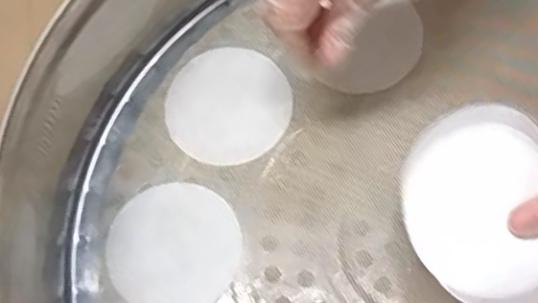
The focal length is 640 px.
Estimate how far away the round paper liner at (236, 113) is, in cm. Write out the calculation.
Opposite edges: (164, 106), (293, 106)
Physical size ≈ 9.8 cm
Size in pixels = 293 − 164 = 129 px
Depth = focal length × physical size ÷ size in pixels = 640 × 9.8 ÷ 129 = 48.6 cm
